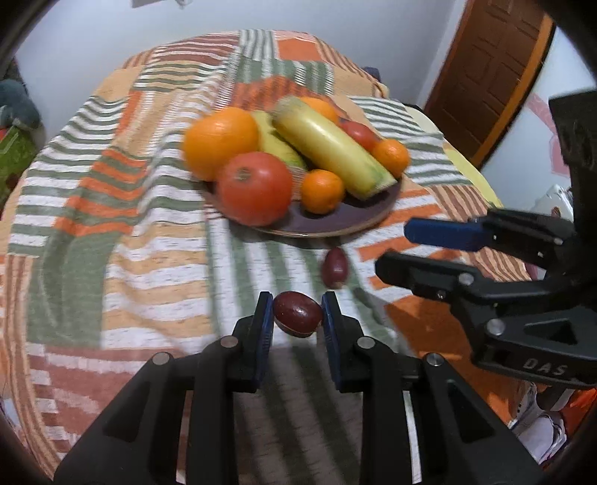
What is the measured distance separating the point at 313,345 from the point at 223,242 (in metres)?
0.094

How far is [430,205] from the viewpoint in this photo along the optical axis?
20.5 cm

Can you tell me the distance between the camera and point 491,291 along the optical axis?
6.2 cm

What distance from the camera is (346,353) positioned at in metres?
0.075

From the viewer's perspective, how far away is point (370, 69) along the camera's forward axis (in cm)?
111.3

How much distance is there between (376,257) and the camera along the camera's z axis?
16.7cm

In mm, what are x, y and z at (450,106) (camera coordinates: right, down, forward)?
(1312, -1163, 1408)

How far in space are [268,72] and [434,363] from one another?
1.520ft

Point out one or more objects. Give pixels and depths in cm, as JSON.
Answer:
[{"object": "small dark red fruit", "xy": [297, 314], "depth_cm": 11.1}, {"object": "tabletop", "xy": [111, 238], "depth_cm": 14.2}]

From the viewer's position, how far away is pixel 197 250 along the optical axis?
0.500 ft

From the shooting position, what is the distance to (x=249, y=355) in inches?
2.91

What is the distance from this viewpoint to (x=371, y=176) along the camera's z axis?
16.4 cm

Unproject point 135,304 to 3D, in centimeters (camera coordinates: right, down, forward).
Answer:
(-10.5, 4.1, 11.5)

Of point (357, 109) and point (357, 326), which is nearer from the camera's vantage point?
point (357, 326)

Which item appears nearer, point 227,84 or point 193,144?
point 193,144

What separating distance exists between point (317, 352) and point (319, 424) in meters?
0.043

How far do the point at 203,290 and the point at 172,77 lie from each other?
1.343 feet

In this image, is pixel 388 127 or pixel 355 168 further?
pixel 388 127
